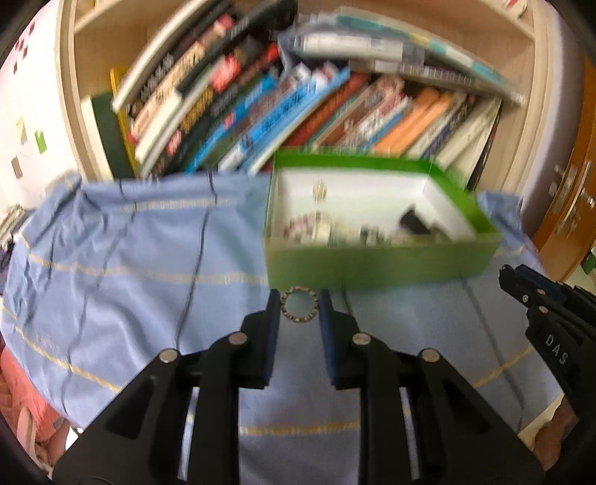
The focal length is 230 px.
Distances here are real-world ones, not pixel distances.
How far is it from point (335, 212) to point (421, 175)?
0.18m

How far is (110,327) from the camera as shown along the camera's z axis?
176mm

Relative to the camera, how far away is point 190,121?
25.2cm

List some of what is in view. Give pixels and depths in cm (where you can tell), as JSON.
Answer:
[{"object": "light blue striped cloth", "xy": [130, 253], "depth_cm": 26.6}, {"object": "green box", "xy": [376, 261], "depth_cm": 19.7}, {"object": "small beaded ring bracelet", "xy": [299, 320]}]

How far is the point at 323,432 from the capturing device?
13.1cm

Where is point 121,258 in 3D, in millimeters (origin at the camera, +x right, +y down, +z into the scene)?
(-254, 30, 257)

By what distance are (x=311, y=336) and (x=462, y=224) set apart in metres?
0.27

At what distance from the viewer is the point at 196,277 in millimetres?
245

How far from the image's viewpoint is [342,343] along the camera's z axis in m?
0.08

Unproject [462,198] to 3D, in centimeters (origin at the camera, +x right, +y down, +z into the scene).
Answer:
(24.0, -5.6, 26.8)

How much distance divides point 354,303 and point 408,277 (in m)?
0.06

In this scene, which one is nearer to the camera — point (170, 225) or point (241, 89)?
point (241, 89)

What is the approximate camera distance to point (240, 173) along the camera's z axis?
347 millimetres

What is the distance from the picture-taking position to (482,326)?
0.610 ft

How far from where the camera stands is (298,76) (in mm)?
270

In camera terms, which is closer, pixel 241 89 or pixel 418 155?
pixel 241 89

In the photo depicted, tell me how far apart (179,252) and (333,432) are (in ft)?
0.88

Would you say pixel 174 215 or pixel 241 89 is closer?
pixel 241 89
